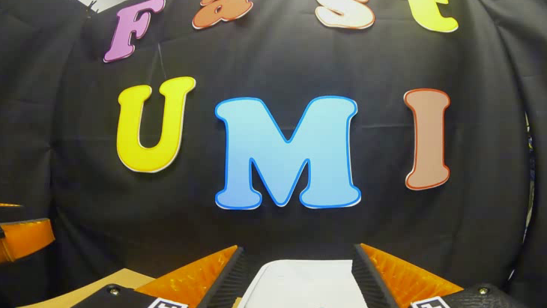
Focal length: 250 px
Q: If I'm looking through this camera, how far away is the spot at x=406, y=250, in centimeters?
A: 53.4 cm
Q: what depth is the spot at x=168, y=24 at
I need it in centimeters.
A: 66.9 cm
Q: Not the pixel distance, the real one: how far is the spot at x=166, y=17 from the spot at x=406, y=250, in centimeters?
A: 115.5 cm
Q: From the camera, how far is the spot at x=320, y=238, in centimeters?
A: 55.4 cm
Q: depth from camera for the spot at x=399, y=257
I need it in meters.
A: 0.536 m
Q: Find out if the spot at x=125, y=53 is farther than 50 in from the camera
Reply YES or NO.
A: NO
